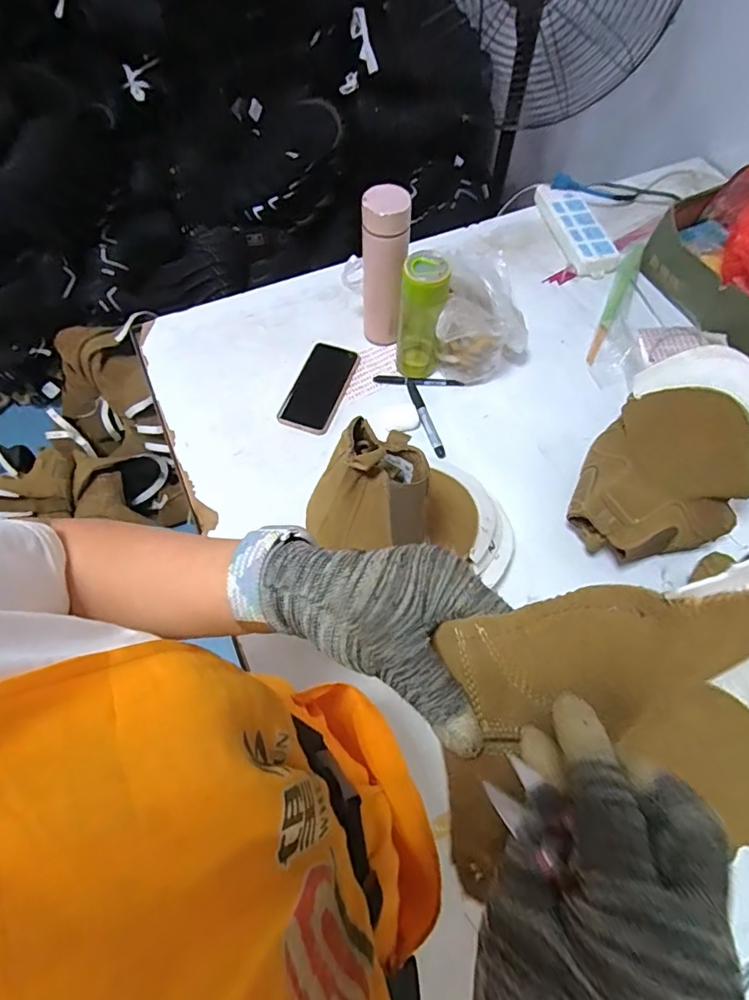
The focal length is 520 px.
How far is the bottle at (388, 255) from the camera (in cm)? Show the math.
Opposite edges: (385, 184), (385, 346)
Actual span ≈ 23.7 cm
Apparent span = 346 - 184 = 162 px
Depth = focal length · actual span / apparent span = 520 · 23.7 / 162 = 76.1 cm
